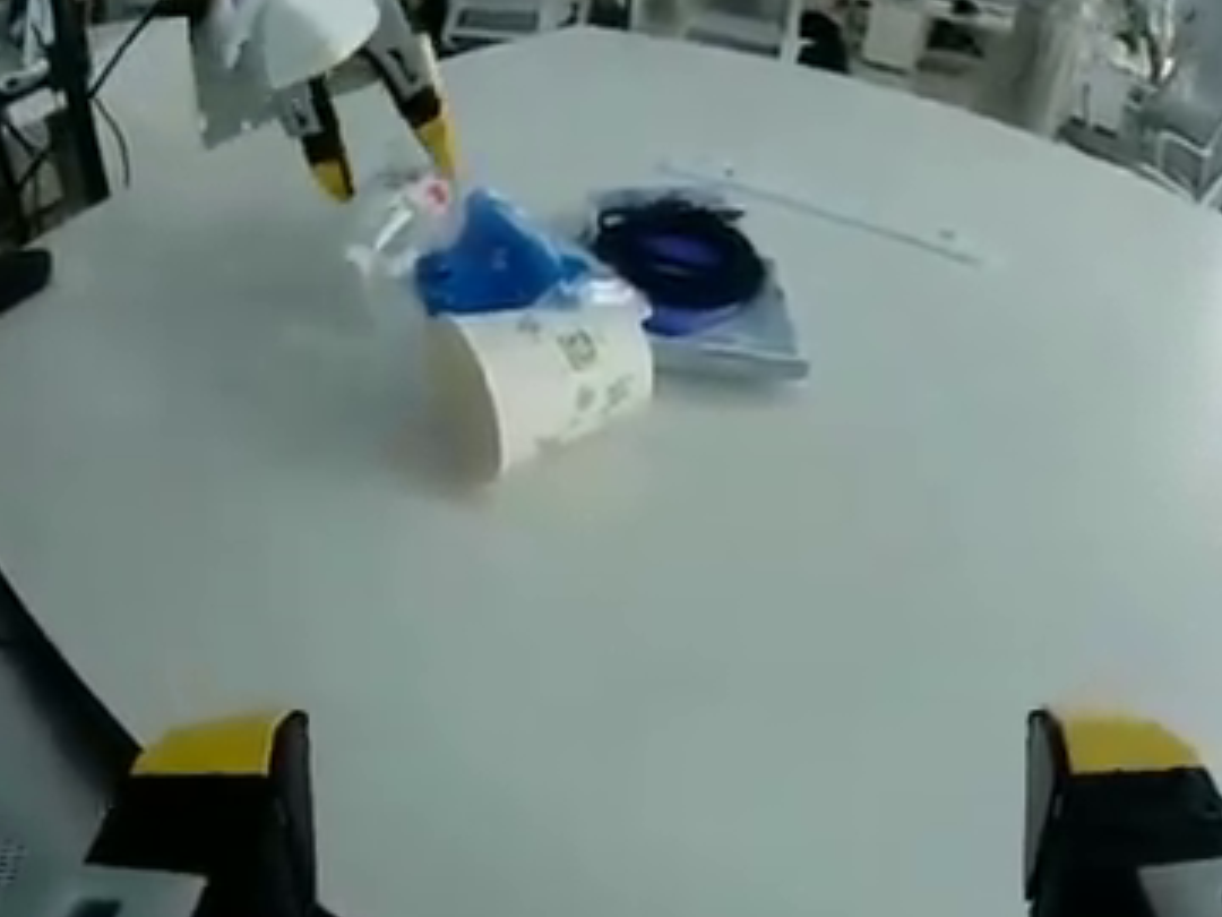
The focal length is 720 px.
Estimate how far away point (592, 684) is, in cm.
23.4
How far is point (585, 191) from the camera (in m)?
0.56
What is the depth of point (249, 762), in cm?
8.1
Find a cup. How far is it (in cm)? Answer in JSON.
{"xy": [527, 382], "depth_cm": 28.2}
